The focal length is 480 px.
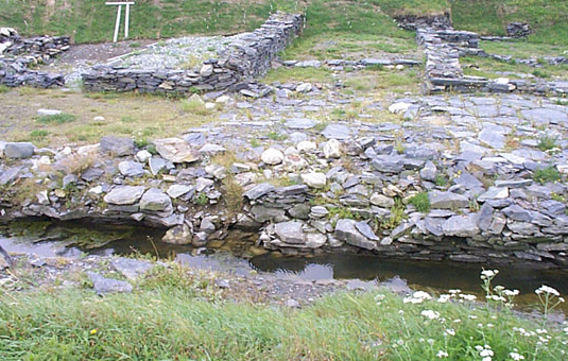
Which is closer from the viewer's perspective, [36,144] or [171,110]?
[36,144]

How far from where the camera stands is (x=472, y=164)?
708cm

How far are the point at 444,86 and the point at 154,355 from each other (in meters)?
9.56

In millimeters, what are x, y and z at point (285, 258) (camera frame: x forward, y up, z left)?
(6301, -1023, -13)

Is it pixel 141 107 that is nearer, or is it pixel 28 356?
pixel 28 356

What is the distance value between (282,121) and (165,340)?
6.21 meters

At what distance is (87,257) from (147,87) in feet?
22.6

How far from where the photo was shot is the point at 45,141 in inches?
333

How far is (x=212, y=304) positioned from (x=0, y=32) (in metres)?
17.0

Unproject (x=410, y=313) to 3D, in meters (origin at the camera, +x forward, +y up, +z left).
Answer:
(4.00, -1.10, -1.04)

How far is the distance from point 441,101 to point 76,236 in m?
7.61

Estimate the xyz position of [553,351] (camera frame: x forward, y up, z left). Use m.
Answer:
(3.22, -1.13, -1.78)

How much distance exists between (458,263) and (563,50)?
1353 cm

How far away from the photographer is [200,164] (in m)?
7.64

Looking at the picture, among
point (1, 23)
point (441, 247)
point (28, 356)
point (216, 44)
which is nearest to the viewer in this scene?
point (28, 356)

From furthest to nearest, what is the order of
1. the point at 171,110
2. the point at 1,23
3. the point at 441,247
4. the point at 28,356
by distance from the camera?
the point at 1,23 → the point at 171,110 → the point at 441,247 → the point at 28,356

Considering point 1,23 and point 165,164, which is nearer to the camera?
point 165,164

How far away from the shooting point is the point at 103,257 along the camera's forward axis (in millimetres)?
5776

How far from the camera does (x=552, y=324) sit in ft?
15.1

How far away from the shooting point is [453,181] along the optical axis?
686 centimetres

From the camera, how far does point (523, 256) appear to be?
603 cm

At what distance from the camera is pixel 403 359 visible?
3.18 meters

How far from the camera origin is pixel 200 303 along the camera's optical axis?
166 inches
